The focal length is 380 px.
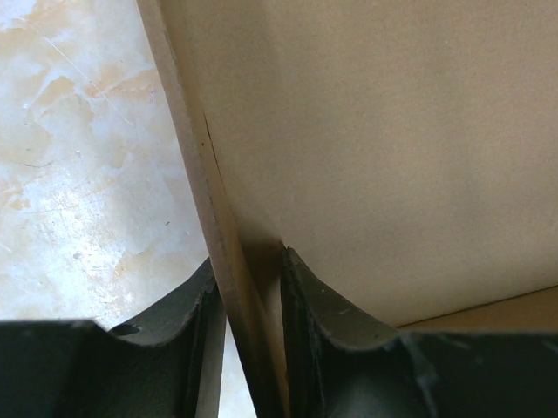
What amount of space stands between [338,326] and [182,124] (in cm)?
6.9

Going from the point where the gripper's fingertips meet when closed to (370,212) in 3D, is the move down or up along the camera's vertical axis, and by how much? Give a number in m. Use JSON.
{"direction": "up", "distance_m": 0.018}

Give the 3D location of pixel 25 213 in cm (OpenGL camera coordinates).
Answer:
(-9.7, -0.2, -13.7)

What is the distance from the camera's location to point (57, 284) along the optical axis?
0.476ft

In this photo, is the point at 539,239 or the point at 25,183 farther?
the point at 539,239

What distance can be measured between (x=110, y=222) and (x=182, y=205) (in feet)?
0.095

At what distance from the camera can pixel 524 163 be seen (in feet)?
0.508

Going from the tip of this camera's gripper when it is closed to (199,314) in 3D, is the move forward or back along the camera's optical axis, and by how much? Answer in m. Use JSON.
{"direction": "back", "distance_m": 0.067}

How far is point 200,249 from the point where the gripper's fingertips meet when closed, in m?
0.022

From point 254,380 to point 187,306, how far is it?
0.104 feet

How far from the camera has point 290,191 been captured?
147 millimetres

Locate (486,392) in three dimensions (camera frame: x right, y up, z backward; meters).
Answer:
(0.016, -0.015, -0.031)

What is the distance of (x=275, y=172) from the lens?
144 millimetres

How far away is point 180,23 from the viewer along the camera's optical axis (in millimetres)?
128

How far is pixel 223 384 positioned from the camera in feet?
0.541

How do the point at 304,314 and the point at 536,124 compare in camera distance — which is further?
the point at 536,124

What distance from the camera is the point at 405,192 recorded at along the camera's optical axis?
152mm

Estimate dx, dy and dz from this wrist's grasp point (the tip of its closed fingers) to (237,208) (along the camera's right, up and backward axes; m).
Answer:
(-0.006, 0.019, 0.003)

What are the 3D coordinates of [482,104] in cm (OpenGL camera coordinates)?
(7.7, 4.0, -14.7)

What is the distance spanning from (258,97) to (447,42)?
7.2 cm

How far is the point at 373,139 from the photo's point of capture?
0.478 feet

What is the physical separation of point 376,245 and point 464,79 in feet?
0.232

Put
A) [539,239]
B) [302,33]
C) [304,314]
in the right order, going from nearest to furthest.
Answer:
1. [304,314]
2. [302,33]
3. [539,239]

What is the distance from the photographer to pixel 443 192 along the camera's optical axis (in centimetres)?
15.4

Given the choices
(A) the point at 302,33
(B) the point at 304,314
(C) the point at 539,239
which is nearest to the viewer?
(B) the point at 304,314

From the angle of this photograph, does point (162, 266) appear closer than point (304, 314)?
No
